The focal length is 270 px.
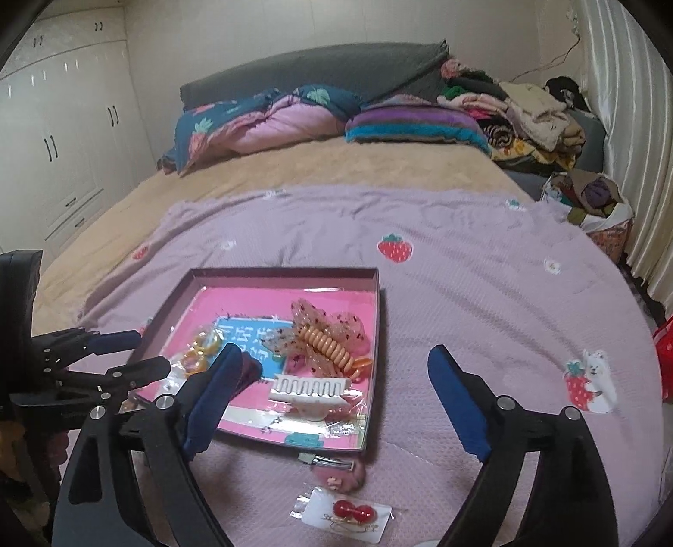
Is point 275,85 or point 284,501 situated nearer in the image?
point 284,501

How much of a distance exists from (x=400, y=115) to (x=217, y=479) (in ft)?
3.97

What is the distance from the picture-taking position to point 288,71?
1.52 m

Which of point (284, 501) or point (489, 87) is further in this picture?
point (489, 87)

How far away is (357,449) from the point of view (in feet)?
0.56

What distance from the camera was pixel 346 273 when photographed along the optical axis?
0.35 metres

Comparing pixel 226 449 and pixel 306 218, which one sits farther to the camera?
pixel 306 218

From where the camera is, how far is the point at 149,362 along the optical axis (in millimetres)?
150

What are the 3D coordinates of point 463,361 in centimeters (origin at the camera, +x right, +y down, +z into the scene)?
(13.7, 9.3, 25.0)

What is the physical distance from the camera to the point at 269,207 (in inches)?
22.76

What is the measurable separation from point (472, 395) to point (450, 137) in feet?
3.69

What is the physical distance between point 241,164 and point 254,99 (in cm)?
42.2

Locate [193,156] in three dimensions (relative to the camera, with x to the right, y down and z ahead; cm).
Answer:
(-71.6, -59.1, 109.7)

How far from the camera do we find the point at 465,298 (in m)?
0.31

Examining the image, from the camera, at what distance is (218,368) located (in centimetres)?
9.4

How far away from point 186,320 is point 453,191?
61.3cm

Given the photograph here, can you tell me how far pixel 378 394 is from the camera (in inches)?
9.47

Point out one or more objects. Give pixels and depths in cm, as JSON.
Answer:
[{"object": "purple blanket", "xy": [488, 297], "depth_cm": 30.8}, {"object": "pink hair clip", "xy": [337, 467], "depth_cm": 16.9}]
